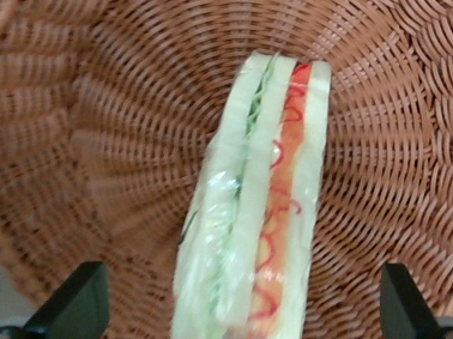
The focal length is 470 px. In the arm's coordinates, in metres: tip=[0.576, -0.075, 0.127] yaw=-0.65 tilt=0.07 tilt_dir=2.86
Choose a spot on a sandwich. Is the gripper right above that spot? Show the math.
Sandwich: at (257, 224)
Where the gripper would land: (256, 237)
Offset right in the image: about 0.000 m
Offset up in the image: about 0.004 m
Image right, in the arm's axes = (cos(yaw), sin(yaw)) = (cos(-0.65), sin(-0.65)) = (0.796, -0.605)
Image up, in the arm's axes = (-sin(yaw), cos(yaw)) = (0.605, 0.796)
Move = offset right * image right + offset up * image up = 0.000 * (0.796, -0.605) + 0.004 * (0.605, 0.796) = (0.002, 0.003) m
Goal = tip + move = (0.576, -0.075) + (0.002, 0.003) = (0.578, -0.072) m
Length of the move = sqrt(0.002^2 + 0.003^2) = 0.004 m
Lined up (within 0.02 m)? 0.004 < 0.02, so yes
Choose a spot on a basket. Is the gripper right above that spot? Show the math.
Basket: at (77, 67)
Where the gripper would land: (256, 237)
Offset right in the image: about -0.116 m
Offset up in the image: about 0.063 m
Image right, in the arm's axes = (cos(yaw), sin(yaw)) = (cos(-0.65), sin(-0.65)) = (0.796, -0.605)
Image up, in the arm's axes = (-sin(yaw), cos(yaw)) = (0.605, 0.796)
Move = offset right * image right + offset up * image up = -0.116 * (0.796, -0.605) + 0.063 * (0.605, 0.796) = (-0.054, 0.120) m
Goal = tip + move = (0.576, -0.075) + (-0.054, 0.120) = (0.522, 0.045) m
Length of the move = sqrt((-0.054)^2 + 0.120^2) = 0.132 m
Lined up (within 0.02 m)? 0.132 >= 0.02, so no
